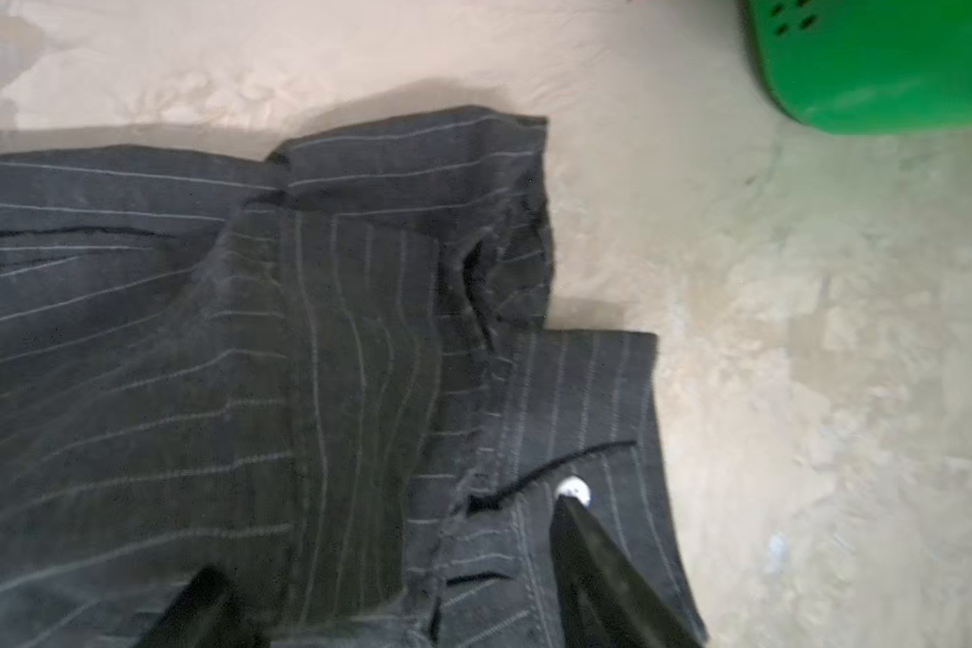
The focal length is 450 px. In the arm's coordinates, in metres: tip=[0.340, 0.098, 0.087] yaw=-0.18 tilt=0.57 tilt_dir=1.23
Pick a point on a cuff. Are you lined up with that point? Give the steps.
Cuff: at (586, 420)
Going straight down, the gripper lands at: (396, 440)
Offset right in the image ≈ 0.066 m
Offset up in the image ≈ 0.008 m
Image right, in the arm's axes = (cos(yaw), sin(yaw)) = (cos(-0.18), sin(-0.18)) = (0.984, -0.179)
Image up, in the arm's axes = (-sin(yaw), cos(yaw)) = (0.179, 0.984)
Move = offset right · image right + offset up · image up = 0.066 · (0.984, -0.179) + 0.008 · (0.179, 0.984) = (0.066, -0.004) m
Target = tip + move = (0.340, 0.098) + (0.066, -0.004) = (0.406, 0.094) m
Length of the move = √(0.066² + (-0.004)²) = 0.066 m
Lined up (within 0.02 m)? 0.066 ≥ 0.02, so no
